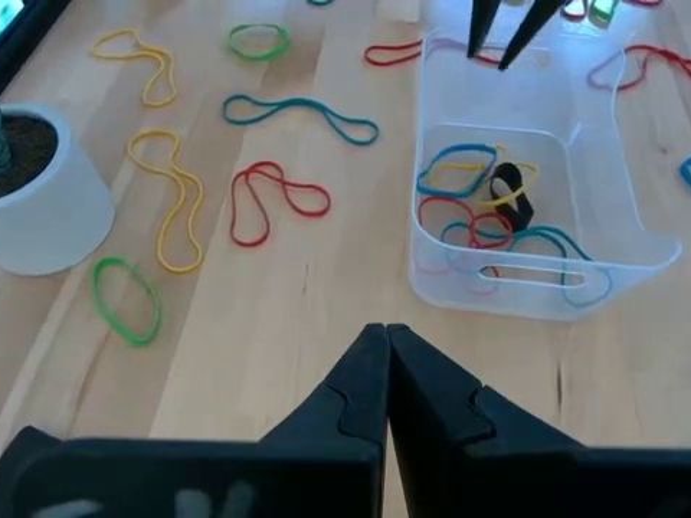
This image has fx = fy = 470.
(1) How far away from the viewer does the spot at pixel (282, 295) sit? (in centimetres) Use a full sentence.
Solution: The depth at the spot at pixel (282, 295) is 31.3 cm.
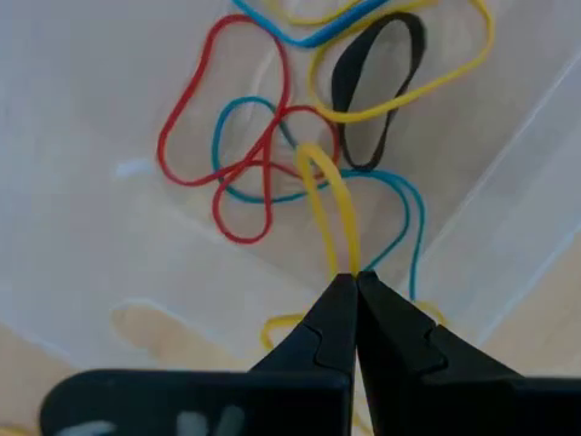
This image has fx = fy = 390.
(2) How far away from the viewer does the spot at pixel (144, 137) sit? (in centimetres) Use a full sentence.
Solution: The depth at the spot at pixel (144, 137) is 16.8 cm.
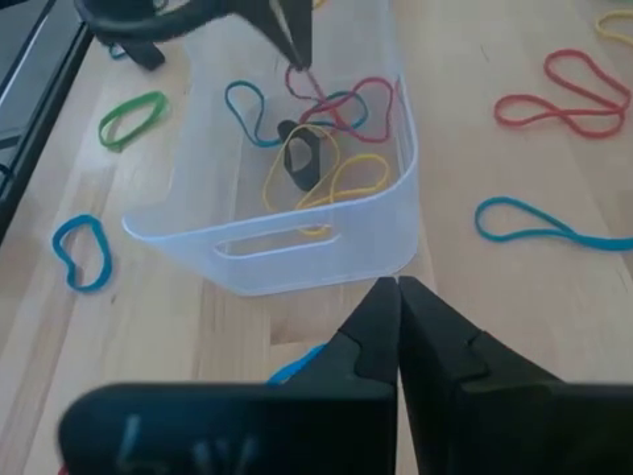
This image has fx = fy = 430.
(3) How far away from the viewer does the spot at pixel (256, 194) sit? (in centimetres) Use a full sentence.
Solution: The depth at the spot at pixel (256, 194) is 29.8 cm.
